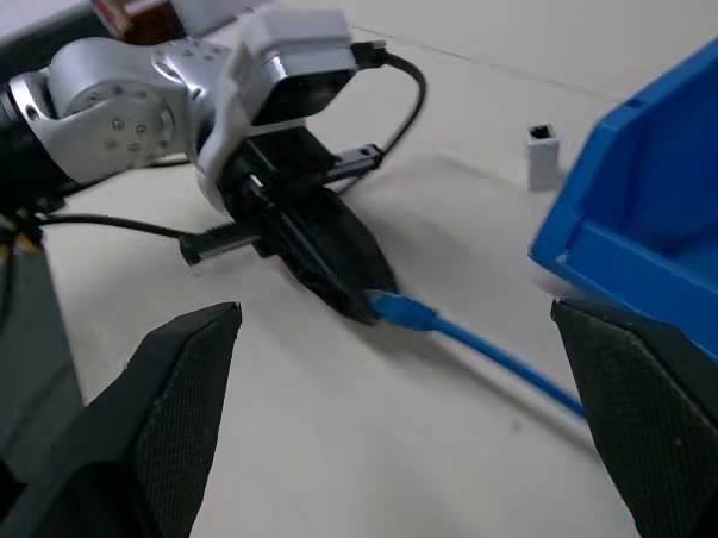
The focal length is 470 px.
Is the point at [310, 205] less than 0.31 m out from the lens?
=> Yes.
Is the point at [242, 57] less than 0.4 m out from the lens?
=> Yes.
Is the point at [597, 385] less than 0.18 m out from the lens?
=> Yes.
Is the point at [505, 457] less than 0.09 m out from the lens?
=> No.
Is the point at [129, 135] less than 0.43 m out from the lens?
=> Yes.
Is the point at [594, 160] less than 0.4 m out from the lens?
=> Yes.
